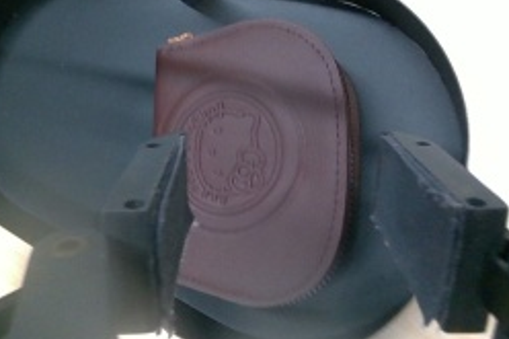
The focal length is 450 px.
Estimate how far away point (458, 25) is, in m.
0.171
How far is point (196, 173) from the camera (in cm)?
17.6
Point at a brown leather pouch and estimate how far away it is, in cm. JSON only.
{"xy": [255, 91], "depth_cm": 16.8}
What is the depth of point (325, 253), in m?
0.153
